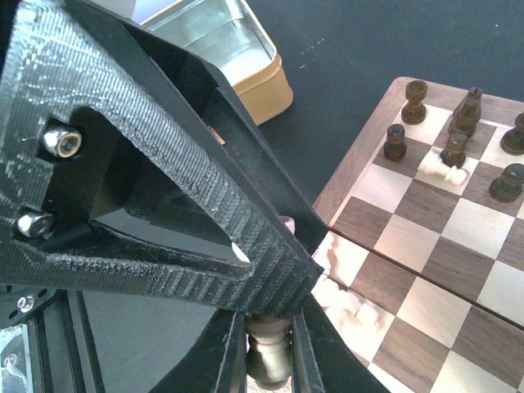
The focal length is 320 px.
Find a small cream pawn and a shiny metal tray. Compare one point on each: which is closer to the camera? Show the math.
Small cream pawn: at (431, 165), depth ≈ 20.9 cm
Shiny metal tray: at (221, 30), depth ≈ 41.3 cm
Comparison: 20.9 < 41.3
Closer to the camera: small cream pawn
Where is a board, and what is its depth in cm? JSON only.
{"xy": [428, 253], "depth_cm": 19.5}
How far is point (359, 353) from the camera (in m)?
0.18
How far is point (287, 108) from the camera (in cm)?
31.9
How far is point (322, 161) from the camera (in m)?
0.28
